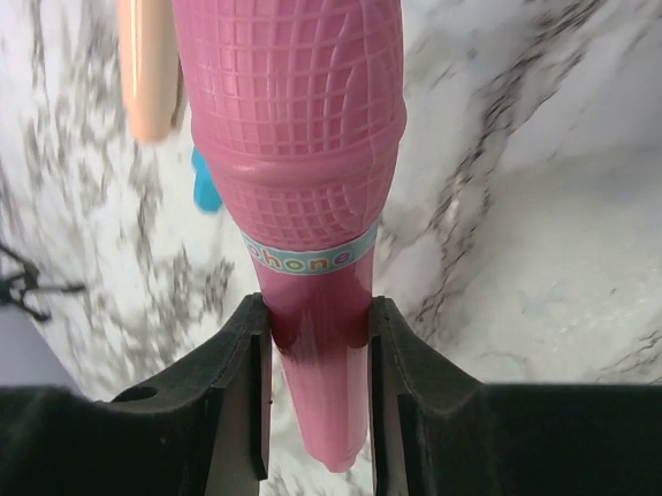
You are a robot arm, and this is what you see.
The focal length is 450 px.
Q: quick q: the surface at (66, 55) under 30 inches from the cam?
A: yes
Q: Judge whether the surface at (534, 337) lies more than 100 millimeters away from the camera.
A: yes
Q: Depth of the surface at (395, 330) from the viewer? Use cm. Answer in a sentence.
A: In camera coordinates, the surface at (395, 330) has a depth of 10.8 centimeters.
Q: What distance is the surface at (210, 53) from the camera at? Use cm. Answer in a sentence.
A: Measured from the camera, the surface at (210, 53) is 7.1 centimeters away.
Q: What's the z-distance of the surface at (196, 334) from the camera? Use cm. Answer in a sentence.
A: Measured from the camera, the surface at (196, 334) is 40.2 centimeters away.
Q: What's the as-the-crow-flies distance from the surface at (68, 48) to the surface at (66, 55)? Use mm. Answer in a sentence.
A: Between the surface at (68, 48) and the surface at (66, 55), the distance is 9 millimeters.
